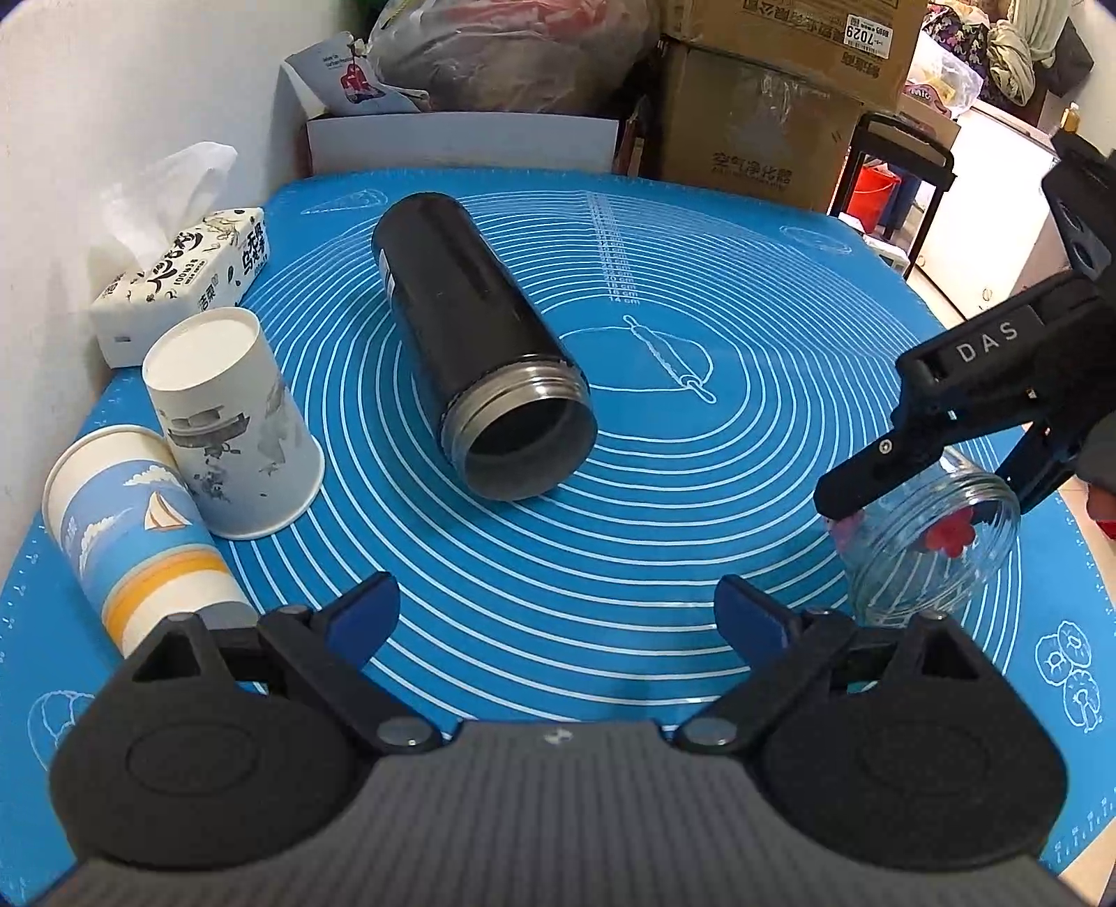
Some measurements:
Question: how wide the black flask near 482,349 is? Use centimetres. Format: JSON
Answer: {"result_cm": 6.2}

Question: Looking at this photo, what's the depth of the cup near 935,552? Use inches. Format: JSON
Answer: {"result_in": 6.1}

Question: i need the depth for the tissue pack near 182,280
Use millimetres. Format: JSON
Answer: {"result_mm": 239}

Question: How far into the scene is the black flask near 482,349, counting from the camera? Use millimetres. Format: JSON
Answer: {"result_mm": 197}

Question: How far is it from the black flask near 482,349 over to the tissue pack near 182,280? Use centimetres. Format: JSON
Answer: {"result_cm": 21.2}

